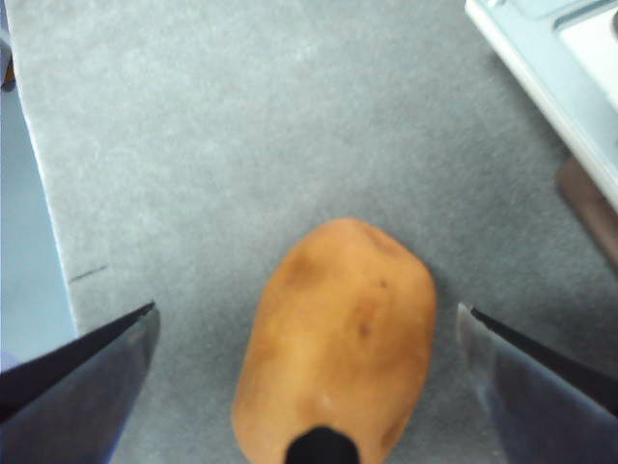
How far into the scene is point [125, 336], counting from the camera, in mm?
105 mm
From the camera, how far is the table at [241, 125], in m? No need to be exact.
0.21 m
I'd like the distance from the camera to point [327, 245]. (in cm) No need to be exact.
14 cm
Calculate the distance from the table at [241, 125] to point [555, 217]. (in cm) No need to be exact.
15 cm
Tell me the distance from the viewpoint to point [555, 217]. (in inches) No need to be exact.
7 in
